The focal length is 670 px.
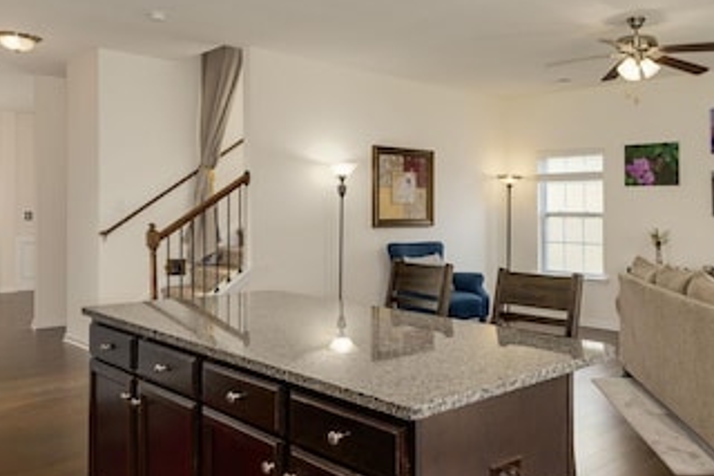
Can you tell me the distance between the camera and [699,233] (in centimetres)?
624

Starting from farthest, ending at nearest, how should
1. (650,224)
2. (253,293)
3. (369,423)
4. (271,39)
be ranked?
(650,224), (271,39), (253,293), (369,423)

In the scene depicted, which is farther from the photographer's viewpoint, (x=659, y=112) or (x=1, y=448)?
(x=659, y=112)

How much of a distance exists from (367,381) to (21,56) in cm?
621

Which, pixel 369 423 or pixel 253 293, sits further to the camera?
pixel 253 293

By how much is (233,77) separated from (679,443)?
472cm

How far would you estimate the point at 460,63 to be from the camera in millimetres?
6117

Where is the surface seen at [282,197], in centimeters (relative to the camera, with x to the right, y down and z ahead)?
(-62, -36, 607)

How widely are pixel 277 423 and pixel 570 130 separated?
20.6 ft

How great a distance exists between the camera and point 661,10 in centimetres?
421

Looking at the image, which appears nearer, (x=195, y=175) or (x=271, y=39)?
(x=271, y=39)

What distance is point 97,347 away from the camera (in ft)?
9.65

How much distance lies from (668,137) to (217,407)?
19.0 feet

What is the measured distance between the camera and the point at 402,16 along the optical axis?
4.72m

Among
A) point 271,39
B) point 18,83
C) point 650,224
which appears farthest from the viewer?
point 18,83

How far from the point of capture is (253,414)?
205 centimetres

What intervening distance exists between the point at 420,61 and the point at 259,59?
142 centimetres

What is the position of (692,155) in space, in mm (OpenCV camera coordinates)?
(3391, -833, 6255)

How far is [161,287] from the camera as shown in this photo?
6.44 m

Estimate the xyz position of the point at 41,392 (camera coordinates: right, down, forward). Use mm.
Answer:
(-2150, 1065, 5138)

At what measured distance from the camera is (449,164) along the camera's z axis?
293 inches

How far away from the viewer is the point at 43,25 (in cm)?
551

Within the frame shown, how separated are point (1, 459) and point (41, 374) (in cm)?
188
